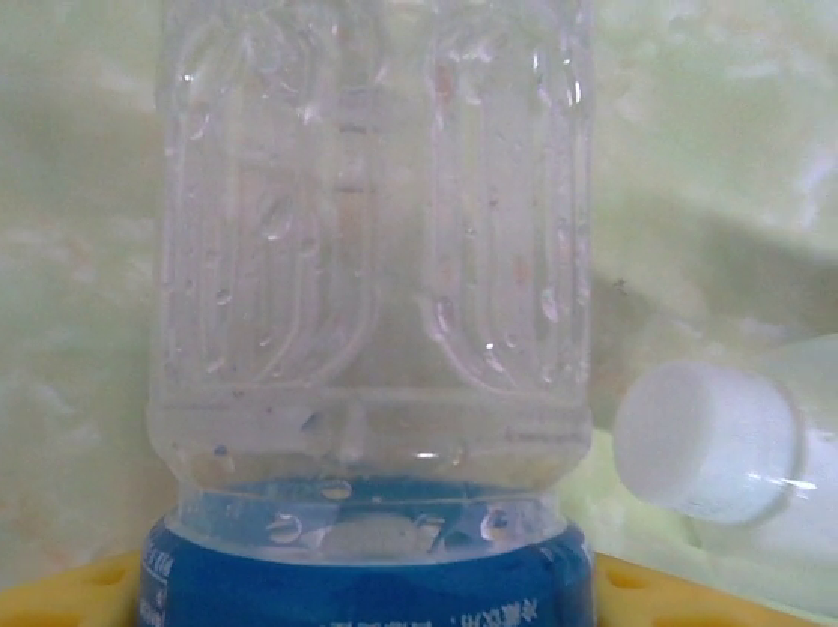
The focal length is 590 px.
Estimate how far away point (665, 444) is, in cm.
11.1
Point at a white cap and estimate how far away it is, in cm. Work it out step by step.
Location: (706, 435)
Endpoints: (692, 516), (721, 367)
Apparent span = sqrt((721 - 692)**2 + (516 - 367)**2) = 152 px
Physical span ~ 2.9 cm
Distance = focal length * physical span / apparent span = 590 * 2.9 / 152 = 11.3 cm
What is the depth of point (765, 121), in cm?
17.3
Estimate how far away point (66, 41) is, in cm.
13.4
